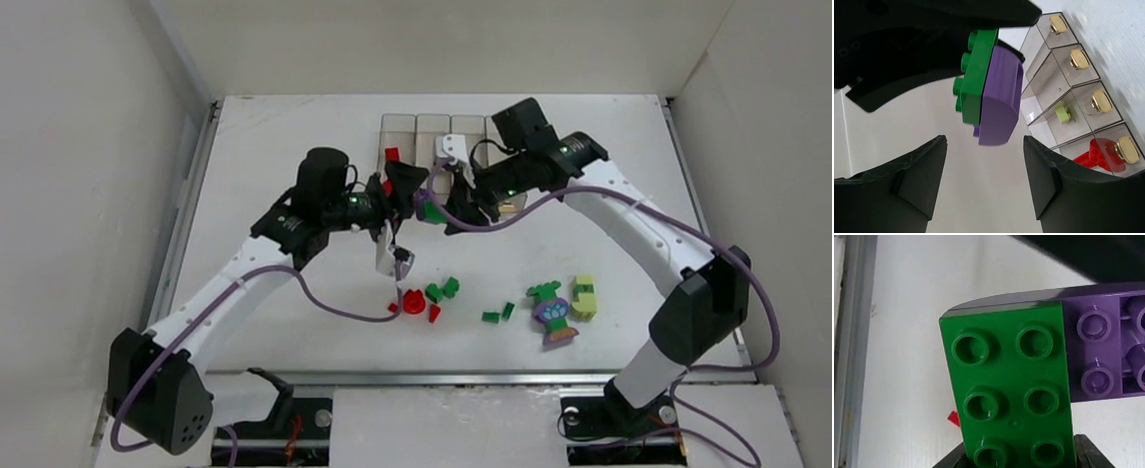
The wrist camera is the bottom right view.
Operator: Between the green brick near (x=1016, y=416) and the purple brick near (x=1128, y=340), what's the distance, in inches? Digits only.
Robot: 1.6
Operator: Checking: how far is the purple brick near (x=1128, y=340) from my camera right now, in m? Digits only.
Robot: 0.114
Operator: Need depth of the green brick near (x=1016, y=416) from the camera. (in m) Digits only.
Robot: 0.110
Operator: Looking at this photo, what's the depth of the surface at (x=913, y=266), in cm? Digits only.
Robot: 41.8
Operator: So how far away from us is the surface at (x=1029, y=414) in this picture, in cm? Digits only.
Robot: 11.0
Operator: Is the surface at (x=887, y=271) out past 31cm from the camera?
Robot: Yes.
